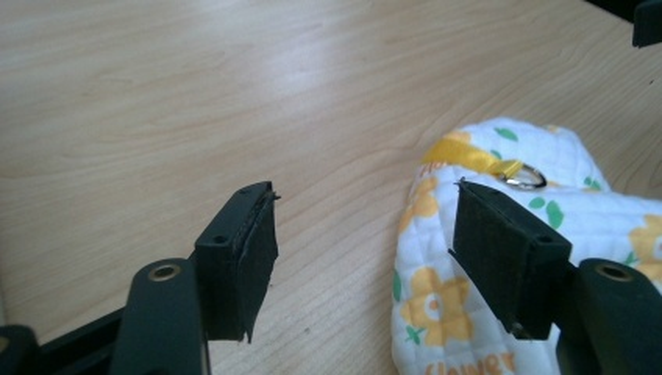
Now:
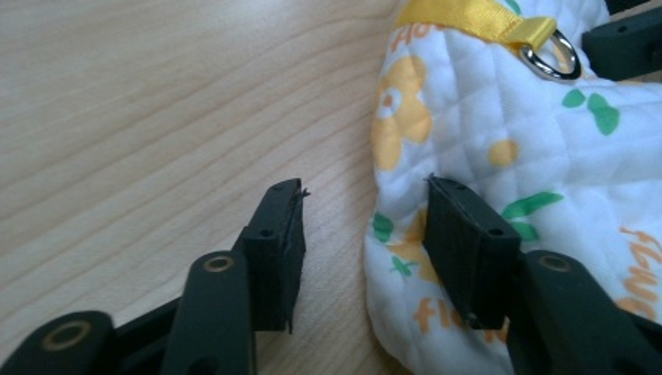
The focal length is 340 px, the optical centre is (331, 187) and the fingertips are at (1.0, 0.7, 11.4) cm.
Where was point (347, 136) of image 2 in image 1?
[384, 237]
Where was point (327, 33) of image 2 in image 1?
[371, 160]
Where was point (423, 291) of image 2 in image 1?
[430, 358]
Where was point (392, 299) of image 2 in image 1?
[408, 364]
